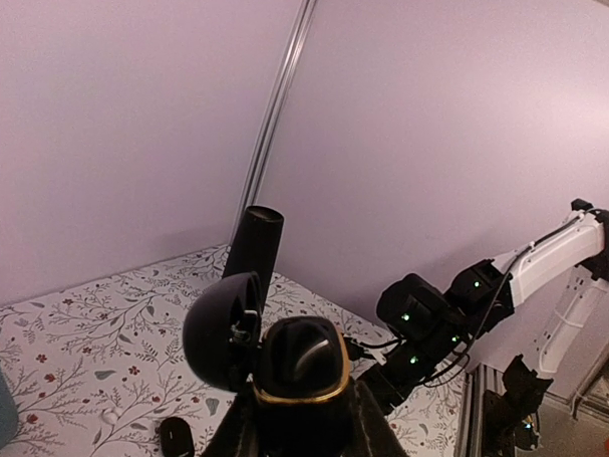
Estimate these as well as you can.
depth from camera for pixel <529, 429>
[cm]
50.2 cm
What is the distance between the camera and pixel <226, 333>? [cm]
7.2 cm
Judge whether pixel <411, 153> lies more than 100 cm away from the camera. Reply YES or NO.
NO
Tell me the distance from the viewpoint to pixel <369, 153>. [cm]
77.4 cm
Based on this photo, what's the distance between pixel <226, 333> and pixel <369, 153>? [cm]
74.9 cm
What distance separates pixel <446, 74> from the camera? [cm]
66.2 cm
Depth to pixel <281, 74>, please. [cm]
82.8 cm
